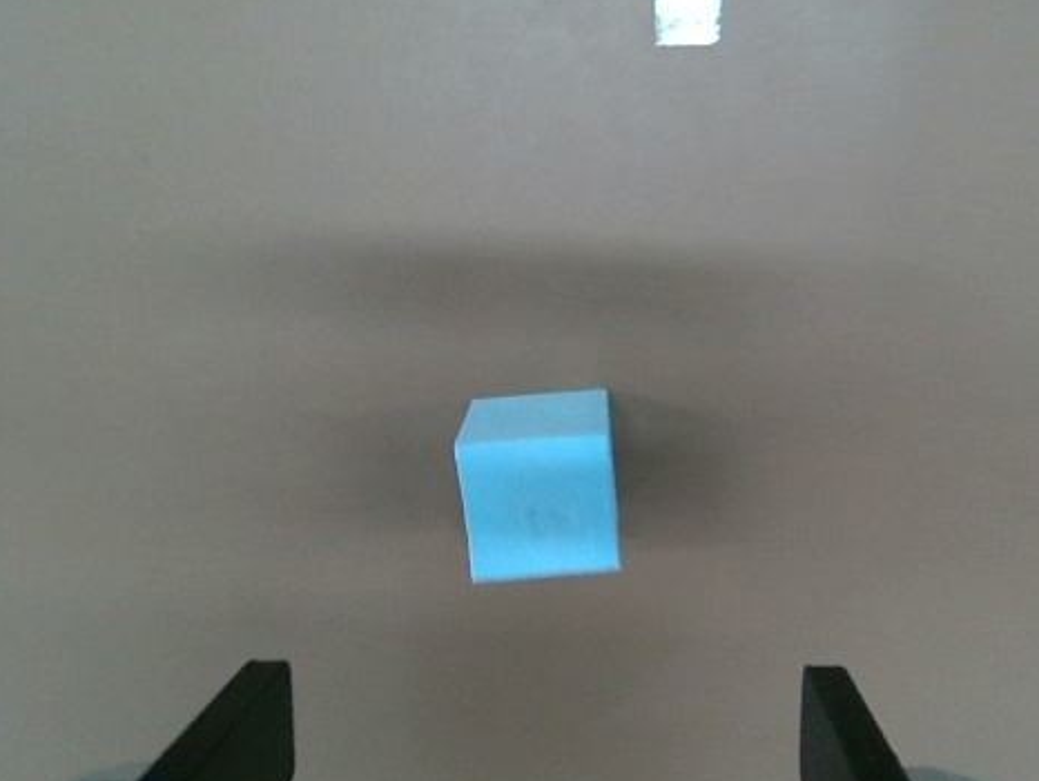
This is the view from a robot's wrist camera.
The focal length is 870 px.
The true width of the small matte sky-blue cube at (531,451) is 6.0 cm.
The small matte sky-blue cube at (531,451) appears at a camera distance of 34.0 cm.
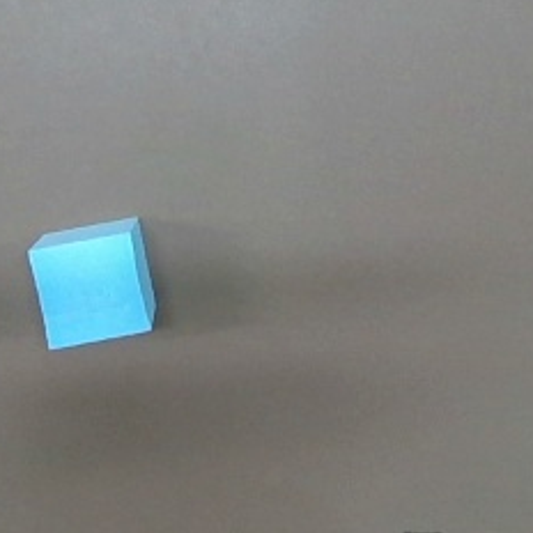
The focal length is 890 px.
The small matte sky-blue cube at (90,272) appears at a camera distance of 51.1 cm.
